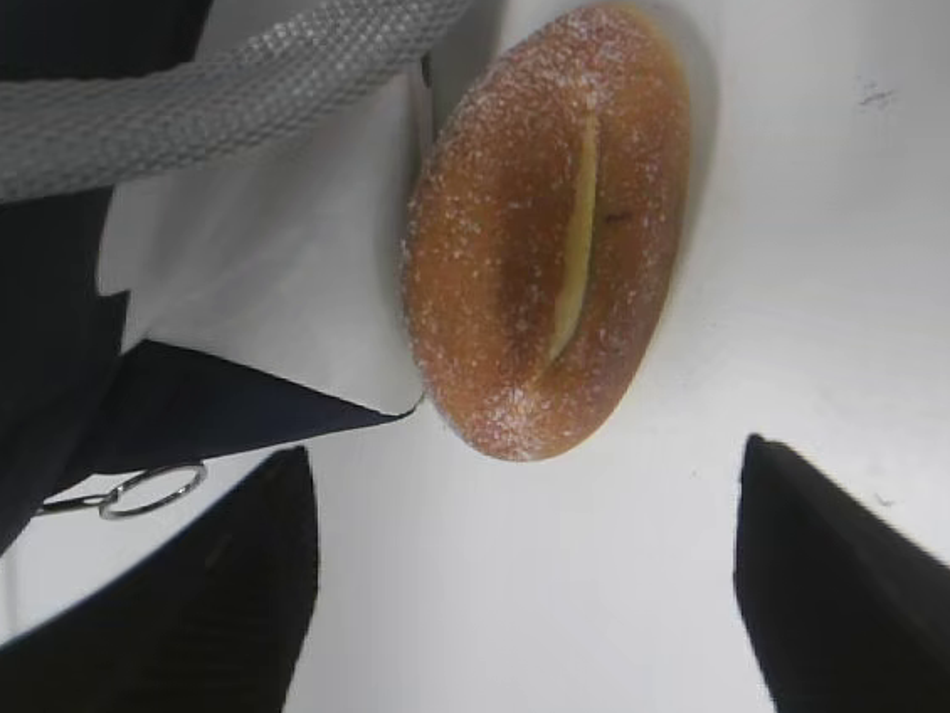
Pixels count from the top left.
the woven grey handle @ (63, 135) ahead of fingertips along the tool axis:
1.4 cm
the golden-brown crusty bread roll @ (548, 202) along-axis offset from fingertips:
7.6 cm
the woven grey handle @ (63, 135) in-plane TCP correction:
6.1 cm to the left, 5.1 cm up
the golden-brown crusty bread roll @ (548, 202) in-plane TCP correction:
0.7 cm to the right, 2.4 cm up
